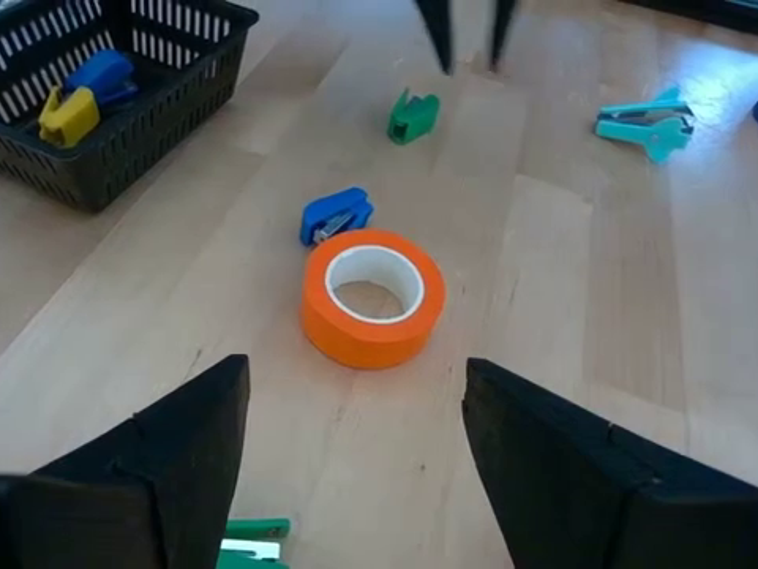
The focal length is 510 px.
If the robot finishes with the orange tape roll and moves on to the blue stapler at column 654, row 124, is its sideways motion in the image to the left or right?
Right.
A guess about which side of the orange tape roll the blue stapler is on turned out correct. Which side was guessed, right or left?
Right.
